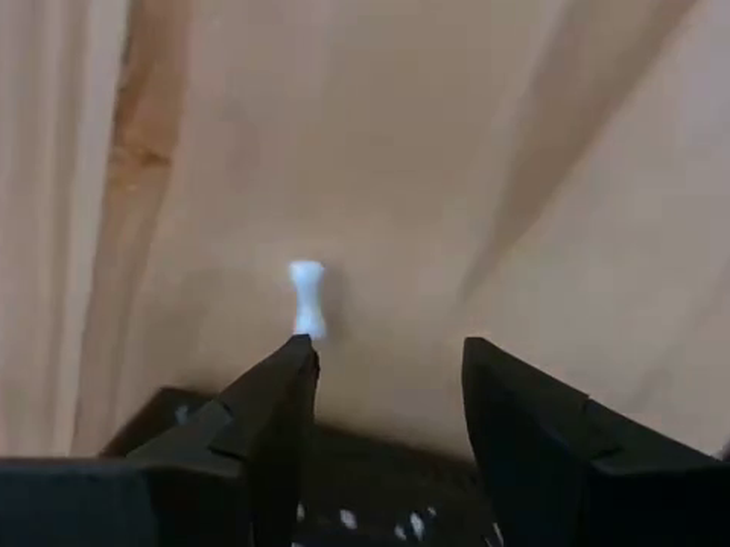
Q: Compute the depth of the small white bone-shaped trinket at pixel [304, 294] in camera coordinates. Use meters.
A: 0.142
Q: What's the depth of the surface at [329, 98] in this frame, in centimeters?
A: 12.0
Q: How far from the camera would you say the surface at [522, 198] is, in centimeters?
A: 13.6
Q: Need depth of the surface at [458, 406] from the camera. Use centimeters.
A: 16.6
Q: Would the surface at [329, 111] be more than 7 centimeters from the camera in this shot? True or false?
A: true
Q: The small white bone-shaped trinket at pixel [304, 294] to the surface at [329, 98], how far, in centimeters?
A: 5.4
